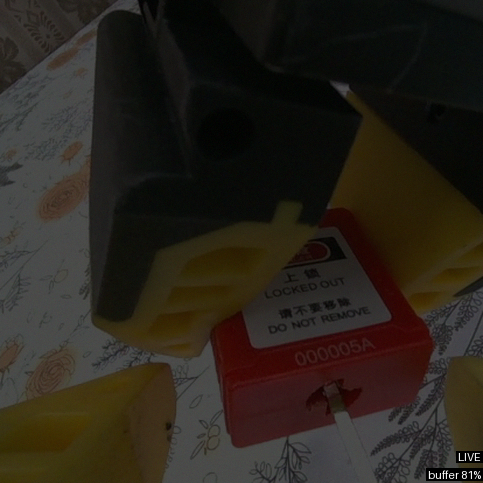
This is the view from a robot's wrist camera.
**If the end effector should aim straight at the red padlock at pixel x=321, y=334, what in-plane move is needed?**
right by 0.2cm and up by 1.8cm

